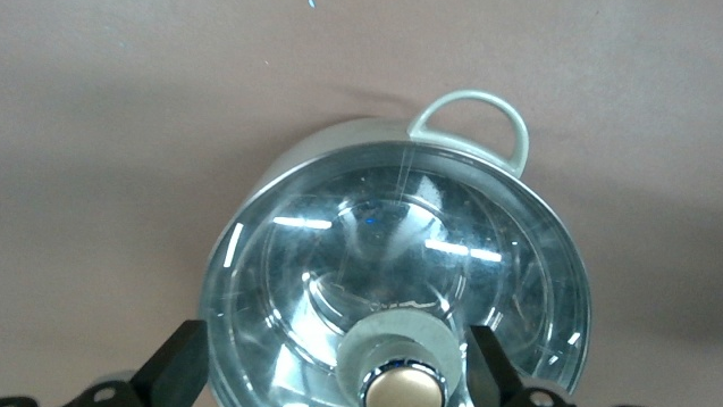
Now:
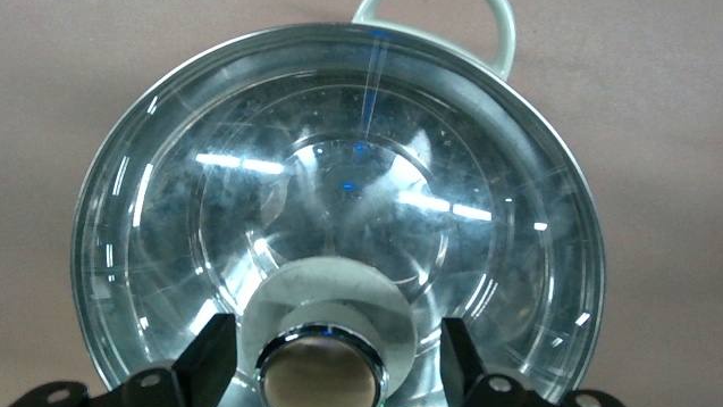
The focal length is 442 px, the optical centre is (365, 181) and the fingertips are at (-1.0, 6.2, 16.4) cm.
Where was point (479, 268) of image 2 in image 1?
[493, 296]
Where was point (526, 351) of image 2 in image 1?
[532, 366]
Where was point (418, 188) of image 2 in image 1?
[442, 237]
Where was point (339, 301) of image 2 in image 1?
[409, 340]
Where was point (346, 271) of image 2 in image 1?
[414, 318]
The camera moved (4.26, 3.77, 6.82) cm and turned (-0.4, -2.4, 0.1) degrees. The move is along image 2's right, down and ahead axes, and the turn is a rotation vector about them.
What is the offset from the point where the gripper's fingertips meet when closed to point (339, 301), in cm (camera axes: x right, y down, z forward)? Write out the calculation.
In image 1: (409, 340)
Lens distortion: small
Without the rotation = (409, 340) rotated by (0.4, 2.4, -0.1) degrees = (428, 337)
Shift in x = 428 − 339 = 89 px
Pixels from centre = 428 − 365 = 63 px
Depth = (focal length × move right − pixels from centre × move ahead) ÷ shift = (442 × 4.26 − 63 × 6.82) ÷ 89 = (1882.92 − 429.66) ÷ 89 = 1453.26 ÷ 89 = 16.3 cm
Right of the camera = (x − centre x) × depth ÷ focal length = (339 − 365) × 16.3 ÷ 442 = -1.0 cm
Down from the camera = (y − centre y) × depth ÷ focal length = (301 − 181) × 16.3 ÷ 442 = 4.4 cm
From the fingertips = (right, down, depth) − fingertips = (-1.0, 4.4, 16.3) − (-1.0, 6.2, 16.4) = (0.0, -1.8, -0.1) cm
Between the fingers? maybe
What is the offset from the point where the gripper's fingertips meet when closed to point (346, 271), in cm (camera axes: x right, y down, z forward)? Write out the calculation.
In image 1: (414, 318)
Lens distortion: small
Without the rotation = (414, 318) rotated by (0.4, 2.4, -0.1) degrees = (433, 315)
Shift in x = 433 − 346 = 87 px
Pixels from centre = 433 − 365 = 68 px
Depth = (focal length × move right − pixels from centre × move ahead) ÷ shift = (442 × 4.26 − 68 × 6.82) ÷ 87 = (1882.92 − 463.76) ÷ 87 = 1419.16 ÷ 87 = 16.3 cm
Right of the camera = (x − centre x) × depth ÷ focal length = (346 − 365) × 16.3 ÷ 442 = -0.7 cm
Down from the camera = (y − centre y) × depth ÷ focal length = (271 − 181) × 16.3 ÷ 442 = 3.3 cm
From the fingertips = (right, down, depth) − fingertips = (-0.7, 3.3, 16.3) − (-1.0, 6.2, 16.4) = (0.3, -2.9, -0.1) cm
Between the fingers? no
